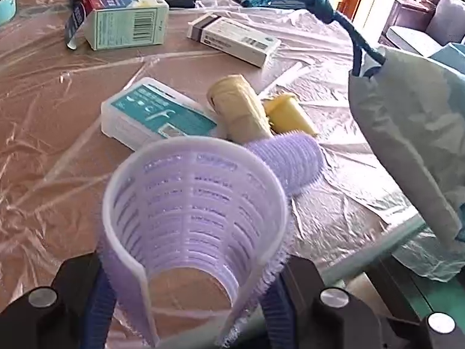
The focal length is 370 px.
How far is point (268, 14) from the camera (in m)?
0.492
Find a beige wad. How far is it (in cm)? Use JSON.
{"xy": [238, 106], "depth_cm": 24.3}
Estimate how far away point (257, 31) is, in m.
0.402
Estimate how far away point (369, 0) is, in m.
1.644
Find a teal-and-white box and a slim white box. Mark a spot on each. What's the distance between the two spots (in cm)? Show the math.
Teal-and-white box: at (156, 113), depth ≈ 25.3 cm
Slim white box: at (234, 39), depth ≈ 37.7 cm
Offset in the image plane ≈ 11.3 cm
Depth offset = 37.7 - 25.3 = 12.4 cm
Straight-line distance = √(offset in the image plane² + depth offset²) = √(11.3² + 12.4²) = 16.8 cm
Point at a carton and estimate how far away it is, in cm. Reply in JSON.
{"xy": [117, 20], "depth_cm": 33.8}
